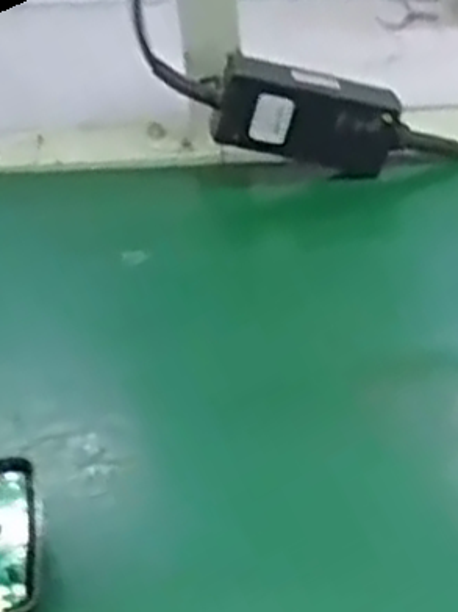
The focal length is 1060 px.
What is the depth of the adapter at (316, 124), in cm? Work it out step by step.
Edges: (220, 97), (397, 143)
Real size: about 11.6 cm
Apparent size = sqrt((397 - 220)^2 + (143 - 97)^2) = 183 px
Depth = focal length * real size / apparent size = 1060 * 11.6 / 183 = 67.2 cm
